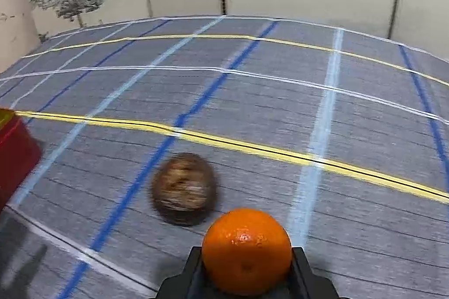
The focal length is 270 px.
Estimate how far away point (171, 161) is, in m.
0.14
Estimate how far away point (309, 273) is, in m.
0.09
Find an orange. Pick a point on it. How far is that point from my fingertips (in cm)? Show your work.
Where the fingertips would meet: at (248, 259), depth ≈ 12.9 cm
Orange: at (247, 249), depth ≈ 9.8 cm
Ahead = object depth - fingertip depth = 9.8 - 12.9 = -3.1 cm
Right of the fingertips ≈ -0.1 cm
Down from the fingertips ≈ -1.3 cm
Total distance = sqrt(ahead^2 + right^2 + down^2) = sqrt((-3.1)^2 + (-0.1)^2 + (-1.3)^2) = 3.4 cm
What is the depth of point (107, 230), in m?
0.14
